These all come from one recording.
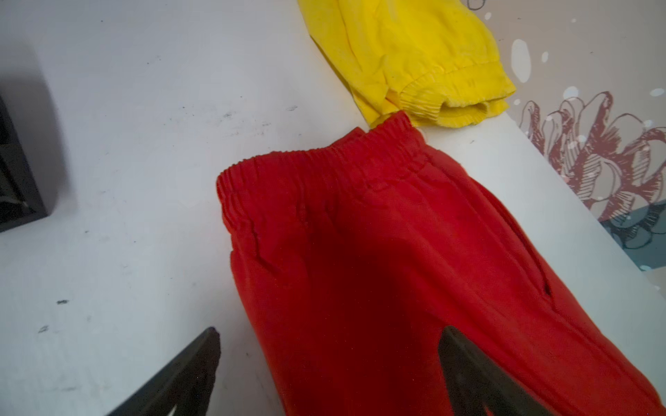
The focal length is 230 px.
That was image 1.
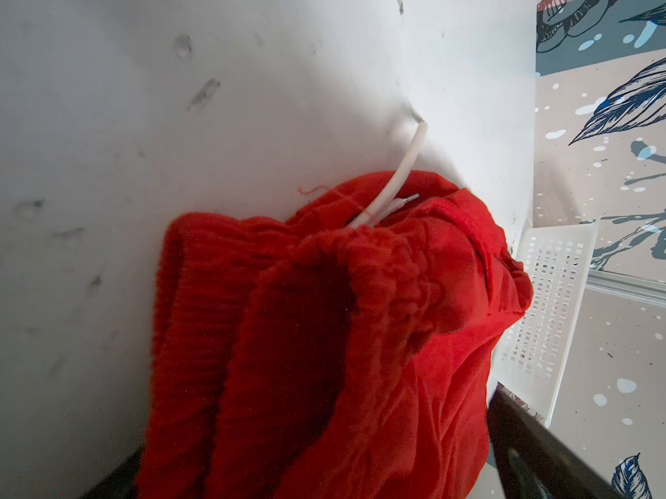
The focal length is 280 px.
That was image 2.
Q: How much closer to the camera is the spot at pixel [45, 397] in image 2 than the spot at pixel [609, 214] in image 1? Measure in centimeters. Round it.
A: 31cm.
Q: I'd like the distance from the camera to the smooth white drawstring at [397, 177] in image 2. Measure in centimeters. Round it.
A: 13cm.
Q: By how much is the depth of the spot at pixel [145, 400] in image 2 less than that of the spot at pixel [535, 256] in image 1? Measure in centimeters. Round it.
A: 10cm.
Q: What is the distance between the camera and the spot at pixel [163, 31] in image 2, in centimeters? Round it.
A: 7cm.
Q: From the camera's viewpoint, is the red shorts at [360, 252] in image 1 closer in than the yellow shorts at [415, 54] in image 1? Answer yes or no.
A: Yes.
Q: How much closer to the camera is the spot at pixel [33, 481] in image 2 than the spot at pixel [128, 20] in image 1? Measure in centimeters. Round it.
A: 13cm.
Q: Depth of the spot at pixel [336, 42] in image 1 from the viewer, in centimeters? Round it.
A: 26cm.
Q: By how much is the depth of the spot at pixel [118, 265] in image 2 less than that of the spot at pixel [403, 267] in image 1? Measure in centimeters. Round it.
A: 7cm.
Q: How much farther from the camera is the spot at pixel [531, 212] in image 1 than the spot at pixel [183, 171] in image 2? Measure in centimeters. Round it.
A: 22cm.
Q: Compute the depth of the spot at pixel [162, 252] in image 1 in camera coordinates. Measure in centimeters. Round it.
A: 14cm.
